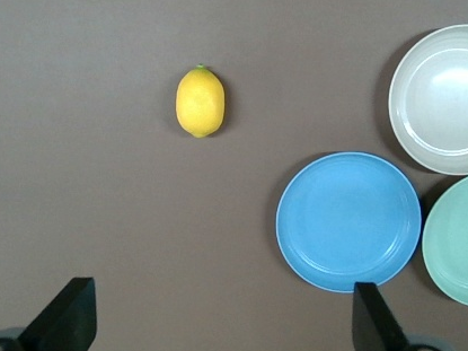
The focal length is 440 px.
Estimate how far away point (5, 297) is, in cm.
63.4
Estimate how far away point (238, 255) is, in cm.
62.5
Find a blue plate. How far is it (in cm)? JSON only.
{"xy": [350, 220], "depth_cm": 61.3}
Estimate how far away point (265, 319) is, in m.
0.636
